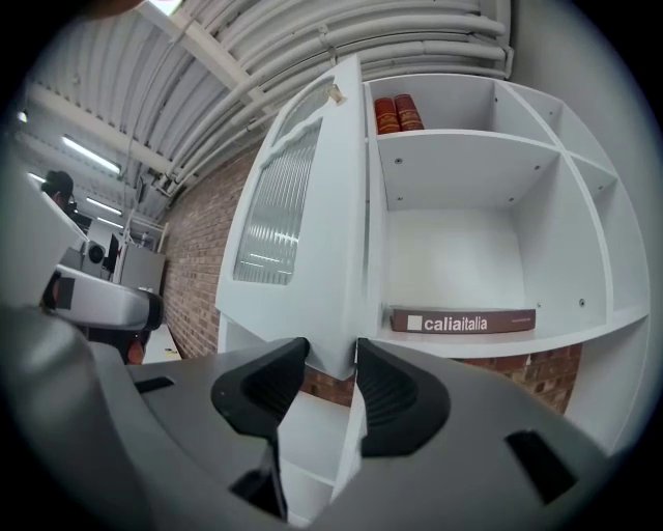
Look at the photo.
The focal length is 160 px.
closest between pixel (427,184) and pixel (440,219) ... pixel (427,184)
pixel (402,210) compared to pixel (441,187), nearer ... pixel (441,187)
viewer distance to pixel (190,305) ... 95.7 cm
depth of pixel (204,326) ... 81.3 cm
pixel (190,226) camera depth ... 131.4 cm
